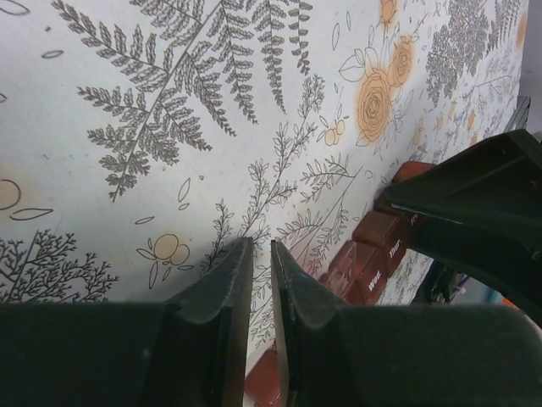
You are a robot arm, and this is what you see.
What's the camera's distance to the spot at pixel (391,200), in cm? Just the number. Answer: 22
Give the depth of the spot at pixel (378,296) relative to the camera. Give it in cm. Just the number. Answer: 22
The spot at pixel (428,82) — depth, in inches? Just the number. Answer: 10
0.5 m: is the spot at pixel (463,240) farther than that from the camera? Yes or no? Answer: No.
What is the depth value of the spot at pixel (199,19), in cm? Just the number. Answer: 11
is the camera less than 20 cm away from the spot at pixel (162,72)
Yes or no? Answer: Yes.
